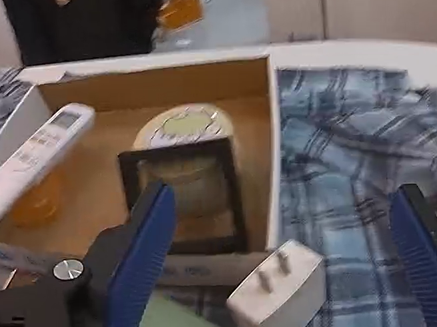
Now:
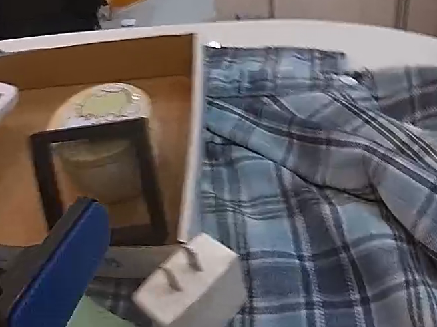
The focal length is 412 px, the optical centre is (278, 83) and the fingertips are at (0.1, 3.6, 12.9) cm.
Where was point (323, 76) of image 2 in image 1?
[387, 94]
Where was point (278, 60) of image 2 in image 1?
[345, 80]
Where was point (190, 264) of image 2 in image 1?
[280, 267]
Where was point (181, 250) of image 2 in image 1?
[271, 255]
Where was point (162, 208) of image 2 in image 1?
[245, 220]
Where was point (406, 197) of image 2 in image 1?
out of view
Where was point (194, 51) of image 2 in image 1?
[269, 74]
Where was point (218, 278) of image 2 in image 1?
[305, 280]
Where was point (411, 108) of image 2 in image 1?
out of view
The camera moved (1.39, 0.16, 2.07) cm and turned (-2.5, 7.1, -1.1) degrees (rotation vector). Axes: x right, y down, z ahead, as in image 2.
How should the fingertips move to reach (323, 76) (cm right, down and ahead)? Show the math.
Match in image 1: (387, 94)
Lens distortion: too large to triangulate
Estimated depth ≈ 31.9 cm
Right of the camera = (x − centre x) × depth / focal length = (323 − 278) × 31.9 / 412 = 3.5 cm
Down from the camera = (y − centre y) × depth / focal length = (76 − 83) × 31.9 / 412 = -0.5 cm
Offset = (right, down, depth) − fingertips = (3.5, -0.5, 31.9) − (0.1, 3.6, 12.9) = (3.4, -4.1, 19.0) cm
Between the fingers? no
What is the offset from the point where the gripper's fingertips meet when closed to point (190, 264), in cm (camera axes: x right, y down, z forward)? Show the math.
Match in image 1: (280, 267)
Lens distortion: too large to triangulate
Estimated depth ≈ 15.5 cm
Right of the camera ≈ -3.6 cm
Down from the camera ≈ 7.5 cm
Offset = (right, down, depth) − fingertips = (-3.6, 7.5, 15.5) − (0.1, 3.6, 12.9) = (-3.7, 3.9, 2.6) cm
Between the fingers? no
